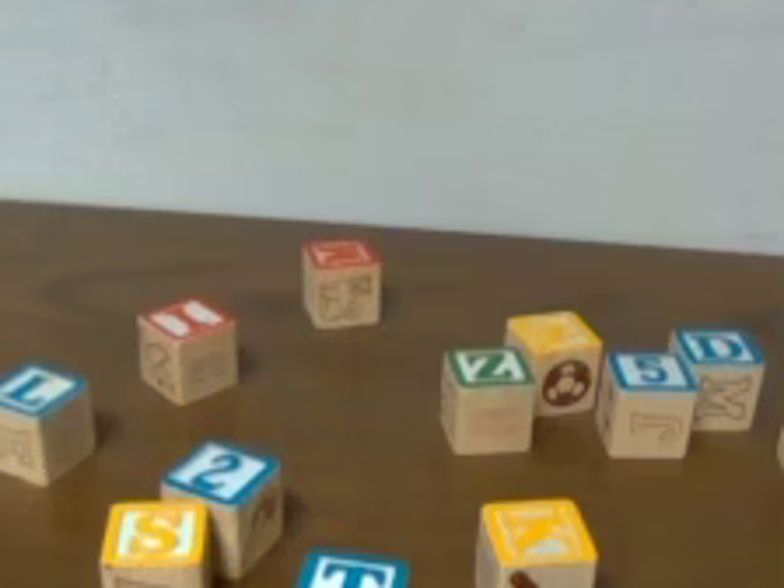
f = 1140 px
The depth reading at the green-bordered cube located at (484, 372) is 42.2 centimeters.
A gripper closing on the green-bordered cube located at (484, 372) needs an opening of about 3.4 centimeters.
